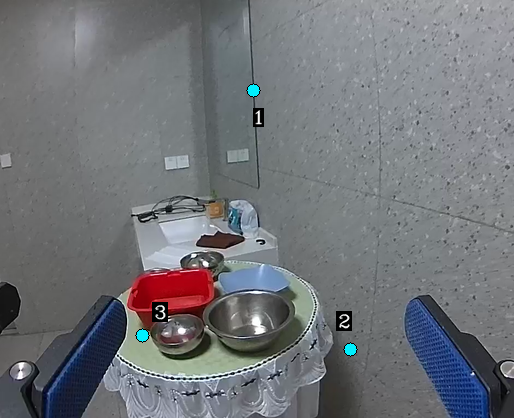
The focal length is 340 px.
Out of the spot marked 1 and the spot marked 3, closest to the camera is the spot marked 3.
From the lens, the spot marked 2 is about one hundred eight centimetres away.
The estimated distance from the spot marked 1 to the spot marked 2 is one hundred eighteen centimetres.
